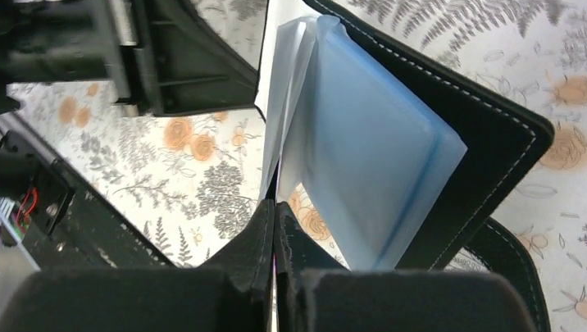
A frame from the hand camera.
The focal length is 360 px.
Along the viewing direction, how far away is pixel (197,247)?
34.3 centimeters
Pixel (115,247) and pixel (120,79): which one is nearer to the camera?
Pixel (120,79)
what is distance of pixel (512,201) to the camera
24.3 centimeters
In terms of distance to the camera, which is greater: pixel (106,133) or pixel (563,156)?
Pixel (106,133)
How far away from the viewer does pixel (584,26) sit?
24.3 centimeters
Distance between pixel (563,156) and pixel (584,26) please
9.0 centimeters
